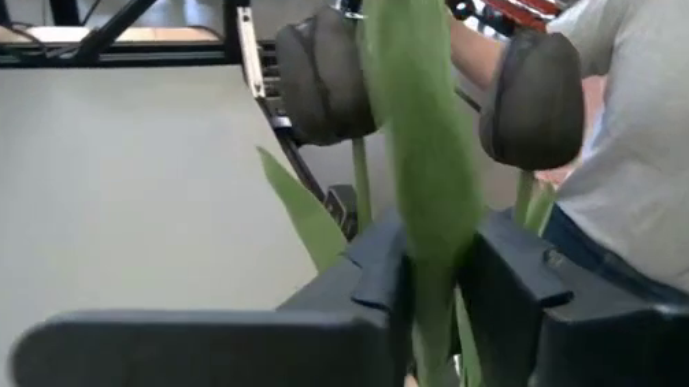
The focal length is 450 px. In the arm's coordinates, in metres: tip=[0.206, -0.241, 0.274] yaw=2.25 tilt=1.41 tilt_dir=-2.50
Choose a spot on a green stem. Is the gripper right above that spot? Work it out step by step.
Green stem: at (419, 155)
Spot straight below the gripper: below the picture
Error right in the picture ≈ -0.011 m
Error up in the picture ≈ -0.019 m (measured parallel to the ground, though from here the point appears above the landing spot)
Picture right, in the arm's axes = (cos(yaw), sin(yaw)) = (cos(2.25), sin(2.25)) = (-0.628, 0.778)
Picture up, in the arm's axes = (-sin(yaw), cos(yaw)) = (-0.778, -0.628)
Move = error right * picture right + error up * picture up = -0.011 * (-0.628, 0.778) + (-0.019) * (-0.778, -0.628) = (0.022, 0.003) m
New position = tip + move = (0.206, -0.241) + (0.022, 0.003) = (0.228, -0.238) m
Length of the move = sqrt(0.022^2 + 0.003^2) = 0.022 m
Lined up (within 0.02 m)? 0.022 >= 0.02, so no
